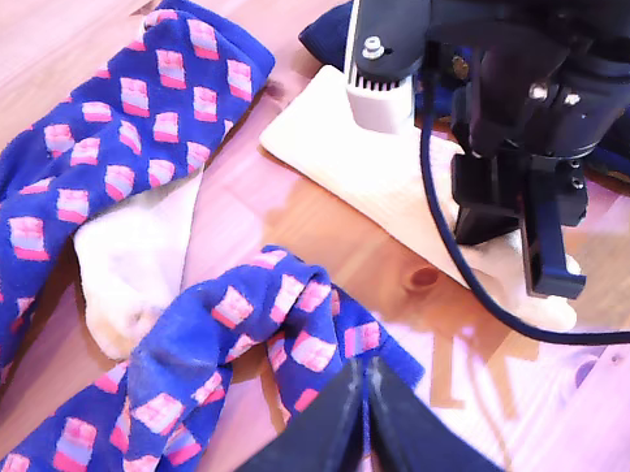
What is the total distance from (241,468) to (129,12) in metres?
0.40

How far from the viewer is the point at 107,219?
0.30m

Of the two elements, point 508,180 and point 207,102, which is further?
point 207,102

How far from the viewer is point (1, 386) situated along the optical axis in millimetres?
304

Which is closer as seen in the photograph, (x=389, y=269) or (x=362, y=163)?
(x=389, y=269)

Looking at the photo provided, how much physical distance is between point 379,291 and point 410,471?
246mm

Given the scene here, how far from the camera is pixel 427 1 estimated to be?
20.7 cm

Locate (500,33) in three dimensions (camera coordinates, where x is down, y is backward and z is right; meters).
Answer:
(-0.070, -0.203, 0.064)

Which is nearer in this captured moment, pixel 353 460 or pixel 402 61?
pixel 353 460

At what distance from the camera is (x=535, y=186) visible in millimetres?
239

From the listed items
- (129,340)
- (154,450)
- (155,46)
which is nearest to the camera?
(154,450)

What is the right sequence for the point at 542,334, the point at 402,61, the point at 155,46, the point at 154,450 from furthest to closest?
the point at 155,46
the point at 542,334
the point at 154,450
the point at 402,61

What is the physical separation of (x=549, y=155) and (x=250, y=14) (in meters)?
0.26

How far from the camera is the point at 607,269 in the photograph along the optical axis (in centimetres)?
33.5

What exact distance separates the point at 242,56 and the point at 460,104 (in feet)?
0.47

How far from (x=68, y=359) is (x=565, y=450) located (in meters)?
0.26

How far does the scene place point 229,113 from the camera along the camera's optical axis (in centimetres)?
35.8

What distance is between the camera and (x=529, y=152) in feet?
0.79

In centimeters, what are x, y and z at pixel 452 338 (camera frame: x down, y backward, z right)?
(5.6, -31.6, 7.5)

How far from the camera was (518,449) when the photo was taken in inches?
11.42

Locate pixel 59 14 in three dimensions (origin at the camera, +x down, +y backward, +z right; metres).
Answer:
(-0.150, -0.416, -0.173)

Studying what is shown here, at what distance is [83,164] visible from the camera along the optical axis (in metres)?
0.31

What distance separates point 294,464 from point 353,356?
0.710 feet
